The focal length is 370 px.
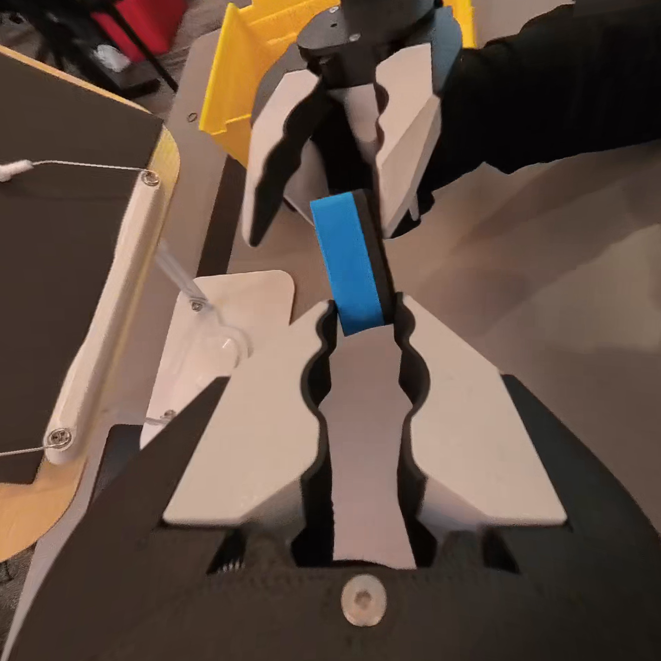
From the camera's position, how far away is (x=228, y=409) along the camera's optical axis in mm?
86

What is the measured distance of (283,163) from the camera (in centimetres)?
17.2

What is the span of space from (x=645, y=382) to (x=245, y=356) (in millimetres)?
369

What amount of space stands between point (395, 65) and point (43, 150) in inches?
10.37

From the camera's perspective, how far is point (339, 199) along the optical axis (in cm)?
12.9

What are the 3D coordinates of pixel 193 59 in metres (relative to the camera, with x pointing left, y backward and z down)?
(0.233, -0.700, -0.474)

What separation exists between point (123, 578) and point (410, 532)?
0.291 m

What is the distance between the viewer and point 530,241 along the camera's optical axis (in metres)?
0.341

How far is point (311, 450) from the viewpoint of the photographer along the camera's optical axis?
0.074m

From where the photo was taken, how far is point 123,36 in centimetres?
223.9

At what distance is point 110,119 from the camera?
1.038 ft

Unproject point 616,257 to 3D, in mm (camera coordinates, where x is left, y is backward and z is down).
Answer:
(-251, -305, -64)

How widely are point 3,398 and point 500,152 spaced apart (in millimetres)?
388

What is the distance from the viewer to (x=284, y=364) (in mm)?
99

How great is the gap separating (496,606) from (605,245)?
14.41 inches

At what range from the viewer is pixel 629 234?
306 mm

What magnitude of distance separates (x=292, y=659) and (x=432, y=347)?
0.075m

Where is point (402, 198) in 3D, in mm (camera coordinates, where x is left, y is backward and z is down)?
(-28, -139, -49)
